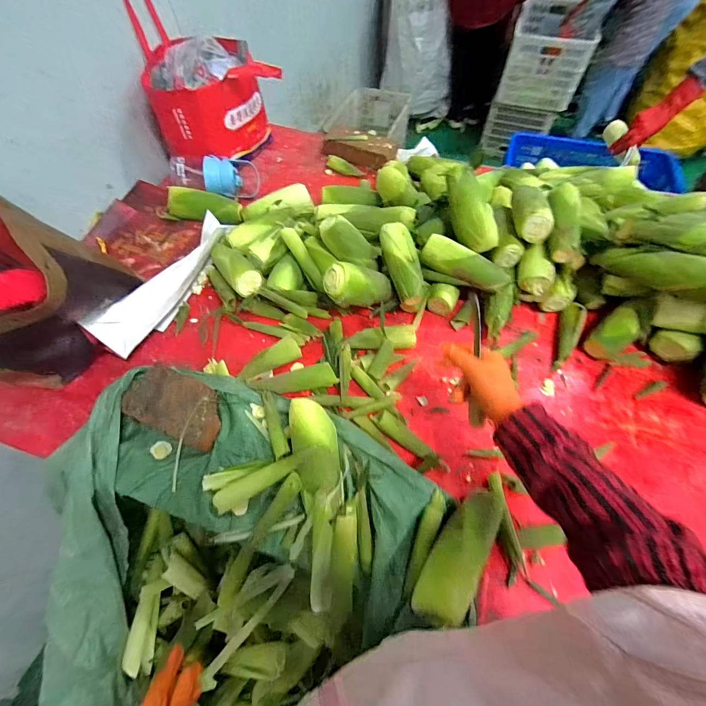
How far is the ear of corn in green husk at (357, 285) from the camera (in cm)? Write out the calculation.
Edges: (322, 285), (391, 285)
Physical span ~ 14.0 cm
Span in the image = 391 - 322 = 69 px
Focal length ~ 330 px
Depth = focal length * physical span / span in the image = 330 * 14.0 / 69 = 67.0 cm
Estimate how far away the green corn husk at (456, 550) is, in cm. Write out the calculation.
Edges: (484, 490), (433, 623)
Physical span ~ 21.3 cm
Span in the image = sqrt((484 - 433)**2 + (623 - 490)**2) = 142 px
Depth = focal length * physical span / span in the image = 330 * 21.3 / 142 = 49.5 cm
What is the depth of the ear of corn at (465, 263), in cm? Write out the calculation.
Edges: (425, 243), (505, 286)
Physical span ~ 19.4 cm
Span in the image = sqrt((505 - 425)**2 + (286 - 243)**2) = 91 px
Depth = focal length * physical span / span in the image = 330 * 19.4 / 91 = 70.4 cm
